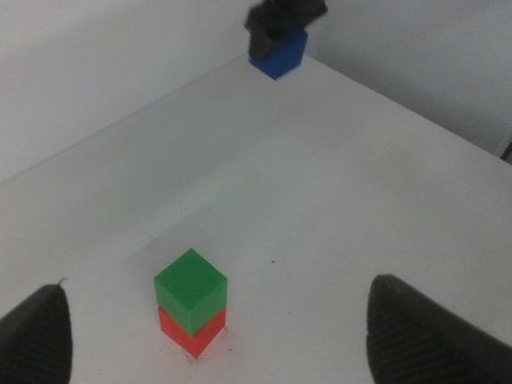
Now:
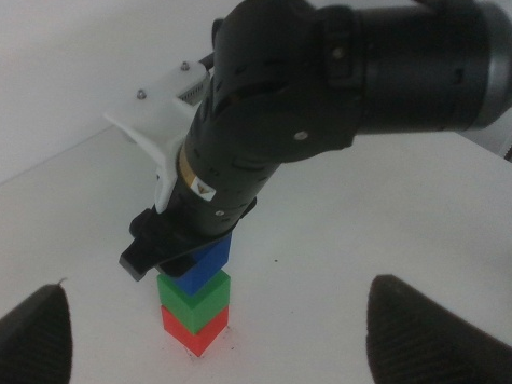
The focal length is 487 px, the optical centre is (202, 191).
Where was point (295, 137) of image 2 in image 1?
moved
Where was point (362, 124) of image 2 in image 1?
moved
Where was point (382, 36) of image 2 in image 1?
moved
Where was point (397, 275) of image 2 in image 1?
[397, 275]
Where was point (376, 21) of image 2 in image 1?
moved
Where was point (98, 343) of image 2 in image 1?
[95, 345]
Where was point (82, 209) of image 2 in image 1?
[79, 211]
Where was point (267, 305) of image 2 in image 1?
[265, 306]
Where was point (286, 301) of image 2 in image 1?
[284, 302]
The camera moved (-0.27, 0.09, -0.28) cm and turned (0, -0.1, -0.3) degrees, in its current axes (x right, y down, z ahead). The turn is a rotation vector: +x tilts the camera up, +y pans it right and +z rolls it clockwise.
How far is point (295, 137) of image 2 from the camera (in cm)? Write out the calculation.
Same point in image 1: it moved, so can't triangulate
Depth ≈ 22.7 cm
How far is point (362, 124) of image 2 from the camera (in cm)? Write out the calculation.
Same point in image 1: it moved, so can't triangulate
Depth ≈ 22.2 cm
